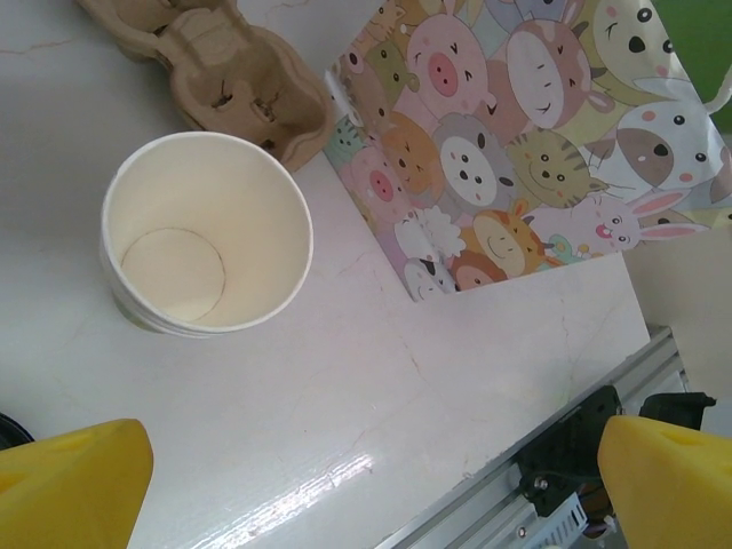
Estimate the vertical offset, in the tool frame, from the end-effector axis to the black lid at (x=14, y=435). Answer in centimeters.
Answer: Down 9.5 centimeters
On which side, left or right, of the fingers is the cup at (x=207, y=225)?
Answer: Left
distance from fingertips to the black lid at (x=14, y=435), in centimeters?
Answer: 22.2 centimeters
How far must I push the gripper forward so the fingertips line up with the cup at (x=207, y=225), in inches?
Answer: 7.4 inches
